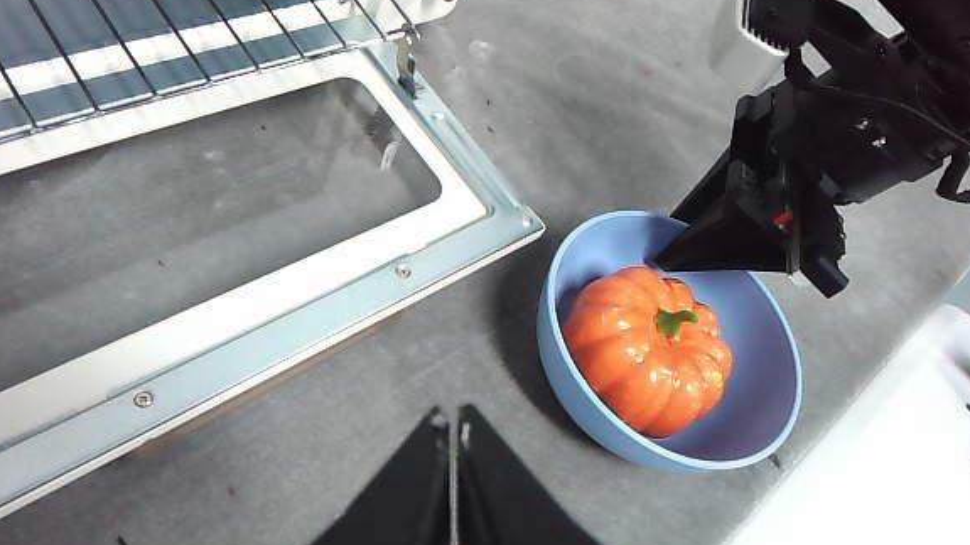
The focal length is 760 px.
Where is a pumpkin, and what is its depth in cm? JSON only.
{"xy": [645, 348], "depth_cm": 35.4}
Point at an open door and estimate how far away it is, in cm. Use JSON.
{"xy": [242, 213], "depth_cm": 38.6}
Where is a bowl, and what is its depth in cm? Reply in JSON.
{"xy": [763, 399], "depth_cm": 38.5}
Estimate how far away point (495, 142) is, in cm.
47.7
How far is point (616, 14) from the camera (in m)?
0.60
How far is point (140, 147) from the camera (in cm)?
38.5
